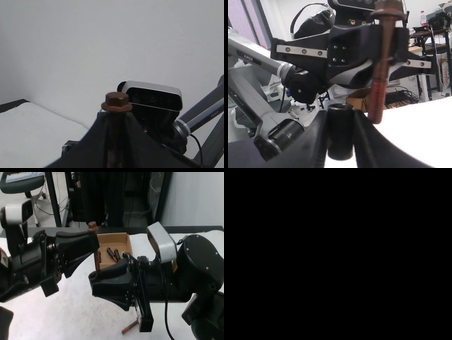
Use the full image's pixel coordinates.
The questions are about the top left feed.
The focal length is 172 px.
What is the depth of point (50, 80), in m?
0.744
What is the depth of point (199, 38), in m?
0.546
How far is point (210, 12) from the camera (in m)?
0.519
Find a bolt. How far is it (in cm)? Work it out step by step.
Location: (116, 101)
Opposite edges: (104, 102), (128, 102)
Size in the image = 128 − 104 = 24 px
True size ≈ 1.6 cm
Depth = focal length × true size ÷ size in the image = 172 × 1.6 ÷ 24 = 11.5 cm
